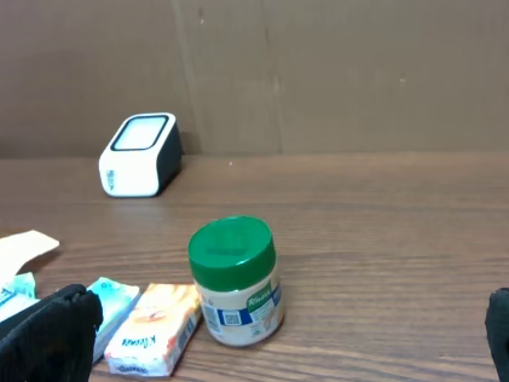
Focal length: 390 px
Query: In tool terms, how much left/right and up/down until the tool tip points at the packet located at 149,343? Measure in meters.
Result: 0.112m to the left; 0.171m down
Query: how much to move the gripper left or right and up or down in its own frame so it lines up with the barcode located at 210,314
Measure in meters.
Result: 0.069m to the left; 0.159m down
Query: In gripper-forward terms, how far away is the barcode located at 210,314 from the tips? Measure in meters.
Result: 0.151m
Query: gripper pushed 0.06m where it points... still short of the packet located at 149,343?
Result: Yes
